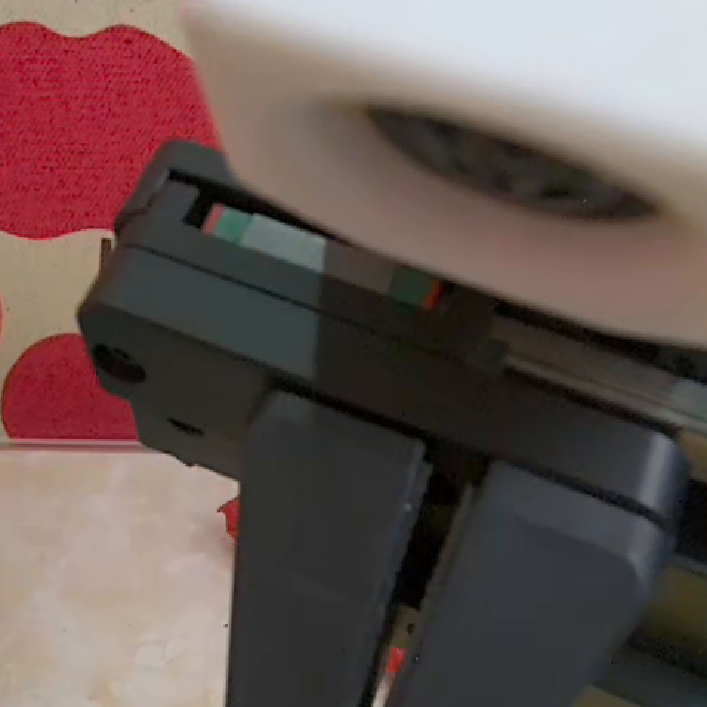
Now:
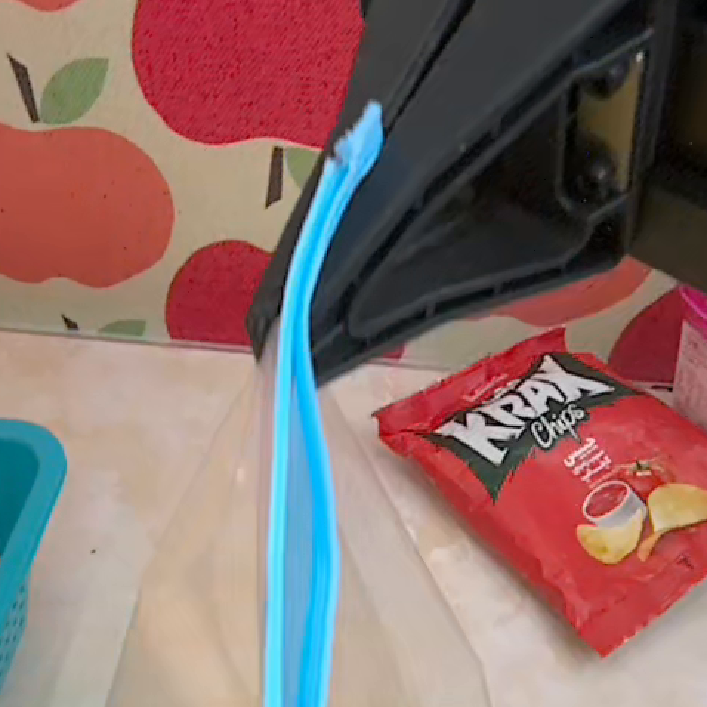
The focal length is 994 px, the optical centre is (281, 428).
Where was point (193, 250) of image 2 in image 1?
[25, 346]
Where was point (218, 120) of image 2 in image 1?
[41, 214]
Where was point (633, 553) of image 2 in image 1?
hidden
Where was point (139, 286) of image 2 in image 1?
out of view
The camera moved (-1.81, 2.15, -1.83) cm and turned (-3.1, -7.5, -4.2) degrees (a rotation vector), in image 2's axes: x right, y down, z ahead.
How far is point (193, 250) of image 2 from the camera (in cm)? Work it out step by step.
Same point in image 1: (25, 346)
Lens distortion: small, but non-square pixels can throw off triangulation
Depth ≈ 74.0 cm
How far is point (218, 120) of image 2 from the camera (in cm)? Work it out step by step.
Same point in image 1: (41, 214)
Lens distortion: small, but non-square pixels can throw off triangulation
Depth ≈ 67.0 cm
